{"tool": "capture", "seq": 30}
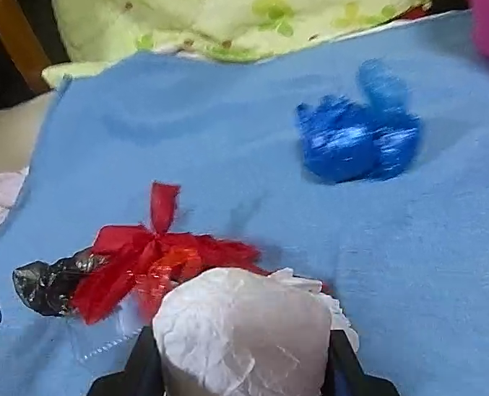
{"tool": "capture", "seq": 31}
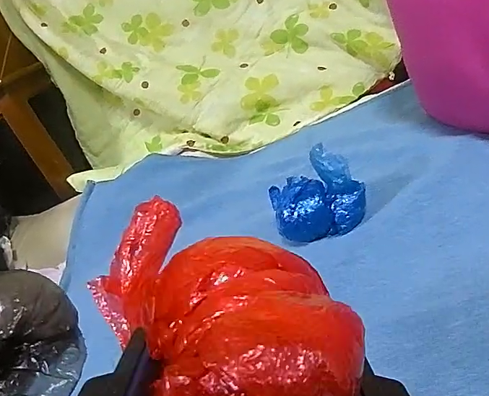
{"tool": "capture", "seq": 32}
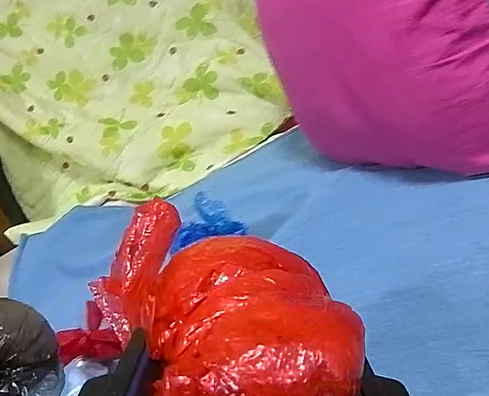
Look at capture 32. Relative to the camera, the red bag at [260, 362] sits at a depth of 78 millimetres.
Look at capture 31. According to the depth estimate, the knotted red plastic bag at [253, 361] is 79 millimetres from the camera.
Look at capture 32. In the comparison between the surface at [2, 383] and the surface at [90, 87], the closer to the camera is the surface at [2, 383].
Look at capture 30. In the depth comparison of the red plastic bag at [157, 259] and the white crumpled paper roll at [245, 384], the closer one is the white crumpled paper roll.
